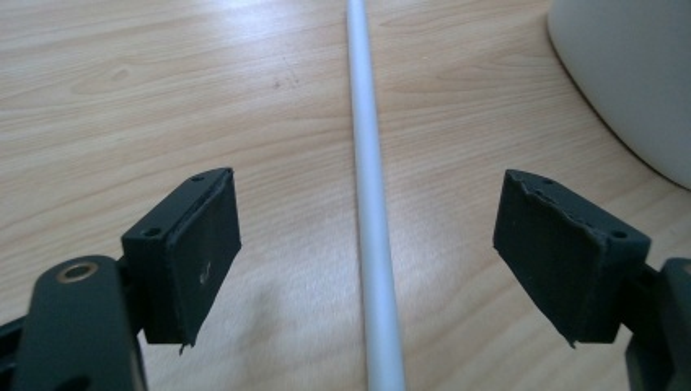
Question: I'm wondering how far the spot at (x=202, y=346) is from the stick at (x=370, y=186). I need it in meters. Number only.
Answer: 0.090

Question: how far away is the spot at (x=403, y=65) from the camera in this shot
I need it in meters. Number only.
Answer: 0.208

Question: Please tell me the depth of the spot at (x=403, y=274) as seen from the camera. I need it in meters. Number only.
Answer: 0.144

